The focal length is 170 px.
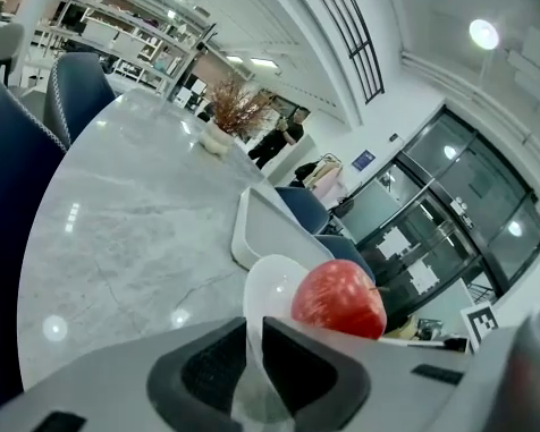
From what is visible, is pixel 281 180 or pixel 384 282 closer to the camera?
pixel 384 282

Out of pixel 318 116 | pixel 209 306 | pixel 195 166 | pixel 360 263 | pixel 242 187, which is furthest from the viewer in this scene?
pixel 318 116

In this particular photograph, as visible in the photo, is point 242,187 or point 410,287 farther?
point 410,287

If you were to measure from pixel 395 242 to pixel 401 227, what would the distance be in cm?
30.8

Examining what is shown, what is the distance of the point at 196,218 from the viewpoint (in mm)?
256

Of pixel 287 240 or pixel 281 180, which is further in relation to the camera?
pixel 281 180

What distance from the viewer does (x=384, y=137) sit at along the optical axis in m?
3.176

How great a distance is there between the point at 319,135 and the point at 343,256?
4.042 meters

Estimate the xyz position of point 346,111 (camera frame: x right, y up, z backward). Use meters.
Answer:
(1.568, 2.138, -3.156)

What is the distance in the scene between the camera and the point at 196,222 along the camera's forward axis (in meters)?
0.249

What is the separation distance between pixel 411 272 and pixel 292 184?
2933 millimetres

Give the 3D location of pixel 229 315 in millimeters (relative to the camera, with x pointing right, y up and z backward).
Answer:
(-45, -115, -173)

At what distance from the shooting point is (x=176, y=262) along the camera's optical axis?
0.173m

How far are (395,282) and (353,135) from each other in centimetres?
318.7

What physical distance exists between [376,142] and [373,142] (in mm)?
47

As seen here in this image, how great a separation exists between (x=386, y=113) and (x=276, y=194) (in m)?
4.156

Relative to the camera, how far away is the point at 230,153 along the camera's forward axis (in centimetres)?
71.2

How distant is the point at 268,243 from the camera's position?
34.4 centimetres

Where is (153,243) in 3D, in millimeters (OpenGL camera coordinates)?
(-132, -29, -168)

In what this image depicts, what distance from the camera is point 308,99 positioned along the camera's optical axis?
174.48 inches

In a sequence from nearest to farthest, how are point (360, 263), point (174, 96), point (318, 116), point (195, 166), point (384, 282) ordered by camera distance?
point (195, 166), point (360, 263), point (174, 96), point (384, 282), point (318, 116)

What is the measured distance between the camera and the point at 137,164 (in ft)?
0.772

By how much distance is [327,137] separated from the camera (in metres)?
3.918
